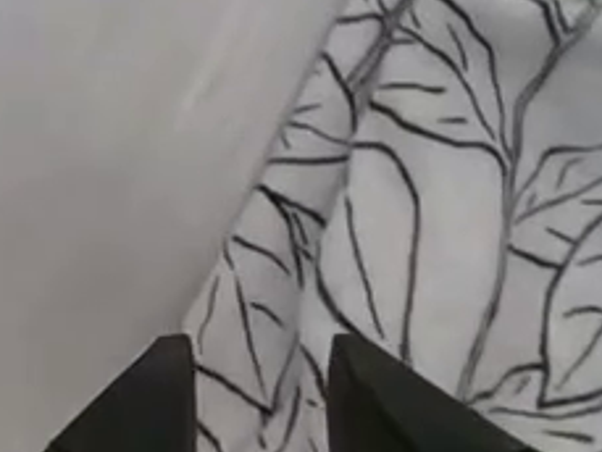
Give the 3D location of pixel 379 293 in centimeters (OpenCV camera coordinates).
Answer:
(1.7, 1.5, 19.6)

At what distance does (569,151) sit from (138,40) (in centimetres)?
10.2

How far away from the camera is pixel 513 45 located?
20.5 cm

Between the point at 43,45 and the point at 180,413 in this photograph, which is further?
the point at 43,45

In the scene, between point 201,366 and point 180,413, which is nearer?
point 180,413

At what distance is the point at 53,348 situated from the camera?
0.189 m

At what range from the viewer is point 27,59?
195mm

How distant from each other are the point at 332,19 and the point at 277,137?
3.1 centimetres

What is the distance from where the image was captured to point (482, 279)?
199 millimetres

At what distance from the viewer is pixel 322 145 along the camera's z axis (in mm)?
199

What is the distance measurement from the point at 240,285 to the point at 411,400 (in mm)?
110

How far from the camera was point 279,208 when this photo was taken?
7.75 inches

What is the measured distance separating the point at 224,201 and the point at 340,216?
0.027 metres

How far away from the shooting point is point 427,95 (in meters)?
0.202

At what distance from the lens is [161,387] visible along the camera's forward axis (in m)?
0.087

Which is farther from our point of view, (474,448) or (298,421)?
(298,421)

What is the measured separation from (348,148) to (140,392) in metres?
0.122

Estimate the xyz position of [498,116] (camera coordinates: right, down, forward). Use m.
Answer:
(0.044, -0.025, 0.203)

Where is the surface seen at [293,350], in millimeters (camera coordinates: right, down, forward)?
(-2, 28, 195)

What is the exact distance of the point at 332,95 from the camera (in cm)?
20.0

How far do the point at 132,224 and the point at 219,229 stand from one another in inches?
0.79
